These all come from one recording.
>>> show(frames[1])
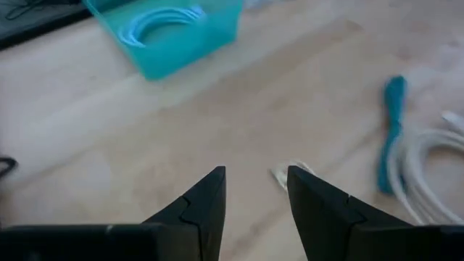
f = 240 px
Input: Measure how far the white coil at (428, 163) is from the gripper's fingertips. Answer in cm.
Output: Approximately 25.0 centimeters.
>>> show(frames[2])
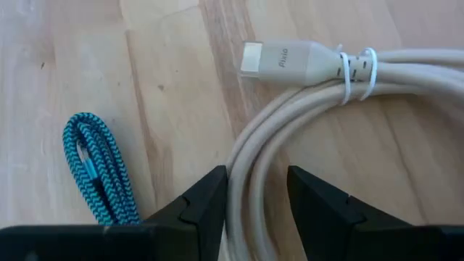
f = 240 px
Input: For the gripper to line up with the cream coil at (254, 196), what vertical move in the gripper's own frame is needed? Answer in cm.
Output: 0.3 centimeters down.
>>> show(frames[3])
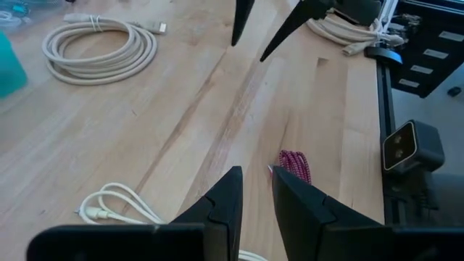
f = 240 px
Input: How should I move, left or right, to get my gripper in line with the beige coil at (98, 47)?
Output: Left.
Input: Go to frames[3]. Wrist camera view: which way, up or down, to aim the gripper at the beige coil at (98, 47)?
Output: Up.
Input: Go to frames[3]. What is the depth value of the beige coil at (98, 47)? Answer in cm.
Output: Approximately 34.8 centimeters.
